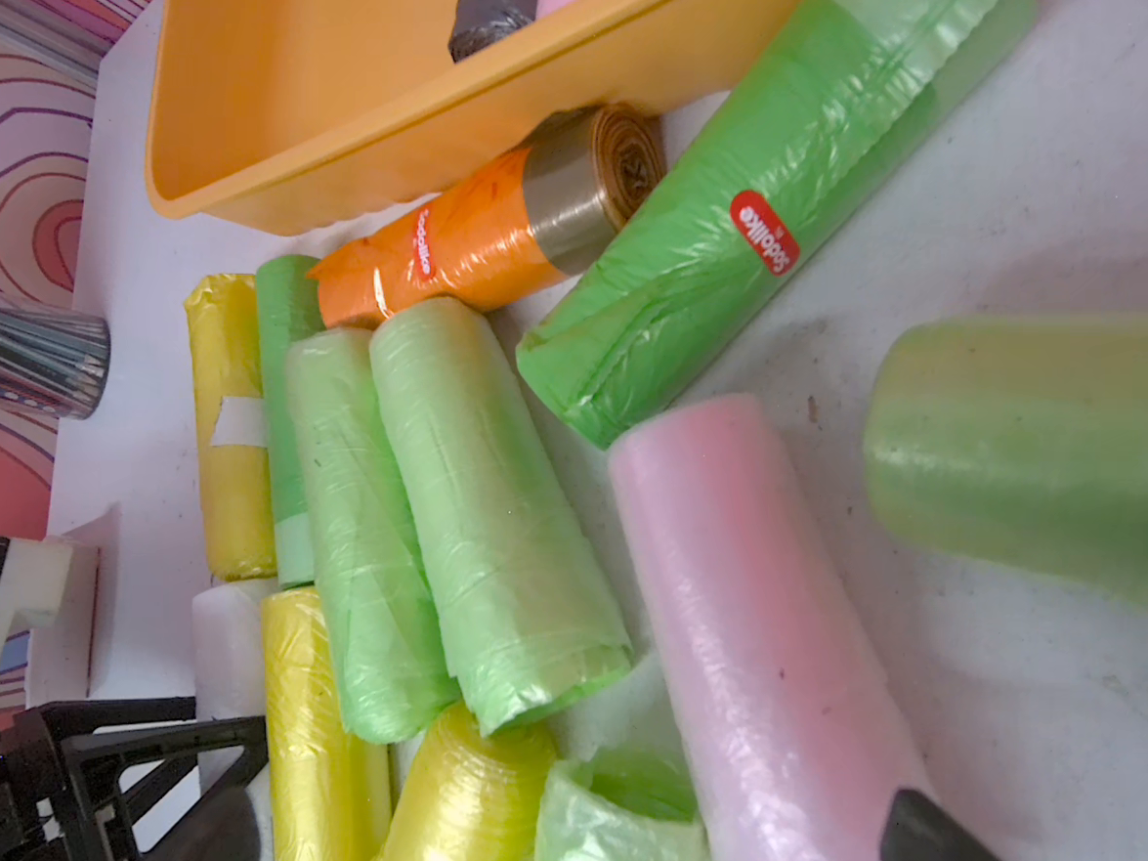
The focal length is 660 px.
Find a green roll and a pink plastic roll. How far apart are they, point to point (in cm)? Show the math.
Green roll: pixel (916, 16), depth ≈ 14.7 cm
Pink plastic roll: pixel (792, 728), depth ≈ 14.3 cm
Offset across the image ≈ 15.0 cm
Depth offset = 14.7 - 14.3 = 0.4 cm
Distance = √(offset across the image² + depth offset²) = √(15.0² + 0.4²) = 15.0 cm
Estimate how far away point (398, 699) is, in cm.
22.8
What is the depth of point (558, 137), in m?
0.20
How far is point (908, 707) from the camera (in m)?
0.17
